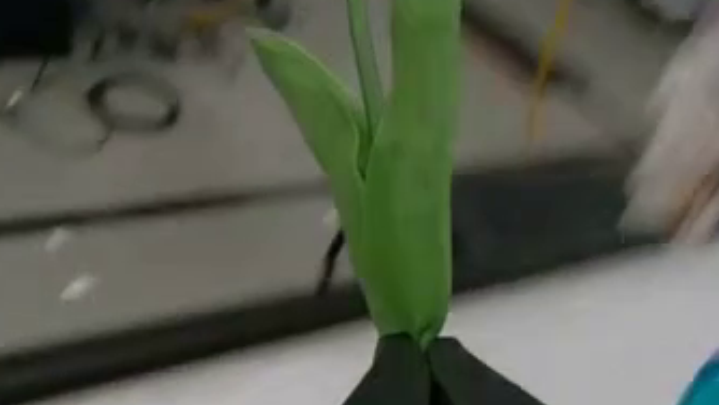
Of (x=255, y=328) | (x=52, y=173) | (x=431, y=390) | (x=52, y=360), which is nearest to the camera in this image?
(x=431, y=390)

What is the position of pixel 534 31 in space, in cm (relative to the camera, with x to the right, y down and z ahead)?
(79.7, -77.3, 324.9)

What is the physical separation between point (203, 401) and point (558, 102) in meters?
2.532

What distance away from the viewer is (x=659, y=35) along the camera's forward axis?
3555 millimetres

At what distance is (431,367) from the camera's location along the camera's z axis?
0.091m

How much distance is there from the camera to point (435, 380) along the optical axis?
0.087 meters

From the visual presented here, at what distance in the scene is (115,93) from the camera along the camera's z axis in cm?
227.7

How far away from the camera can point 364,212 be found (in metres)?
0.116

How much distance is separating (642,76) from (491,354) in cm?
298.7

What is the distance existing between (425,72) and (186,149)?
6.787ft

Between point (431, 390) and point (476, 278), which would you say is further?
point (476, 278)

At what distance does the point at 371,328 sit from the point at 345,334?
0.018 m

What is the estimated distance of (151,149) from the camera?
2.070 meters

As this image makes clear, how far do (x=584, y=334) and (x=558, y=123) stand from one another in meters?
2.188

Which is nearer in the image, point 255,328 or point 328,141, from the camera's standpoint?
point 328,141

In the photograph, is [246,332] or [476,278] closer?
[246,332]

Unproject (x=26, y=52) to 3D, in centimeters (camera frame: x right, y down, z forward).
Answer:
(-106.5, -47.6, 226.0)

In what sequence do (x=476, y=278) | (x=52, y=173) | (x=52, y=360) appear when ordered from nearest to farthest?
(x=52, y=360) < (x=476, y=278) < (x=52, y=173)

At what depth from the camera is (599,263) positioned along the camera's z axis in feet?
1.665

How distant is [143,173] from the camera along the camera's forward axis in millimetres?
1967

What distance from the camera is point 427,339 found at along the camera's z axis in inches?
4.19

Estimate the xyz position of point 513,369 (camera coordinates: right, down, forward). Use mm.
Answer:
(89, 96, 397)

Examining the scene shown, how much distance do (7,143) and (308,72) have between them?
202.8 centimetres
